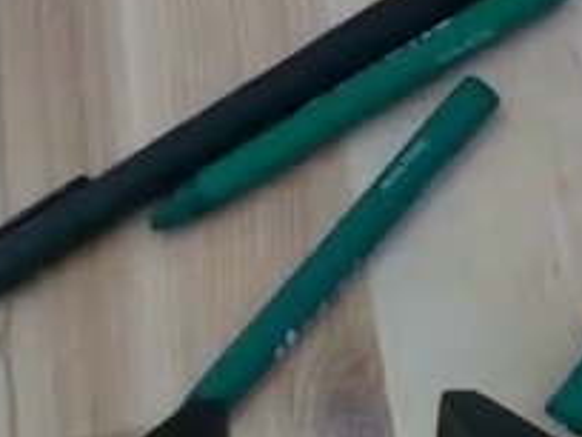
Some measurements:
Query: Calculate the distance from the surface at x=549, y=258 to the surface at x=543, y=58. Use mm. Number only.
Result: 37
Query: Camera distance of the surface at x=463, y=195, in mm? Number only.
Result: 166
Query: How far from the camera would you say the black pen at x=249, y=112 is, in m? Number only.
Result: 0.177
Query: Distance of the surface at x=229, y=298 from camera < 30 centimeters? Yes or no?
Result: Yes
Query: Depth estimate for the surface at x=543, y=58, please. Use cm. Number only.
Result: 17.0
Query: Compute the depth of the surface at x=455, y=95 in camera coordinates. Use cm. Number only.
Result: 16.7
